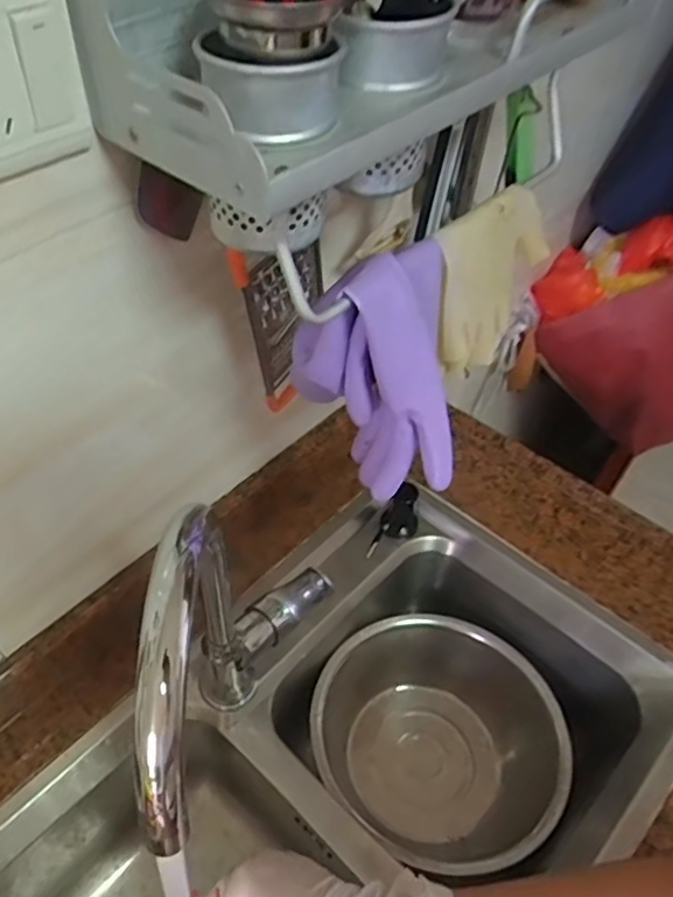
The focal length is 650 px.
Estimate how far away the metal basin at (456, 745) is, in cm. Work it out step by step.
Edge pixels: (311, 745), (572, 745)
Physical size ≈ 28.9 cm
Apparent size = 572 − 311 = 261 px
Distance = focal length × physical size ÷ apparent size = 650 × 28.9 ÷ 261 = 72.0 cm
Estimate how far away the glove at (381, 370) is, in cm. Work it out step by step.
Edge pixels: (369, 257), (381, 502)
Physical size ≈ 16.6 cm
Apparent size = √((381 − 369)² + (502 − 257)²) = 245 px
Distance = focal length × physical size ÷ apparent size = 650 × 16.6 ÷ 245 = 44.0 cm
